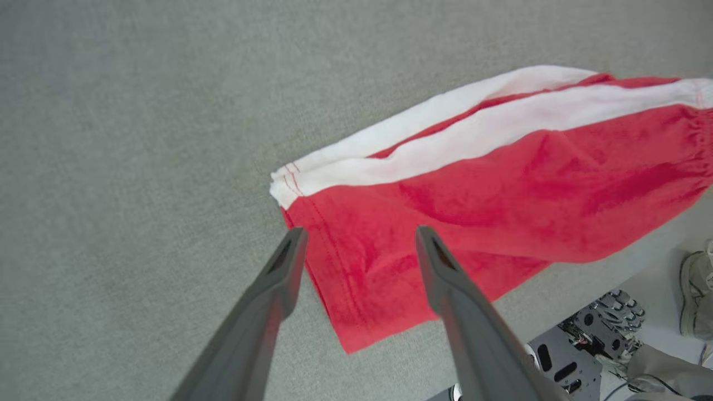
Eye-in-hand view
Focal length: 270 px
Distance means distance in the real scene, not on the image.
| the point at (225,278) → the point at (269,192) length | 61 millimeters |
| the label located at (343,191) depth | Can't see any label |
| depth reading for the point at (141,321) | 163 millimeters |
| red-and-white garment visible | Yes |
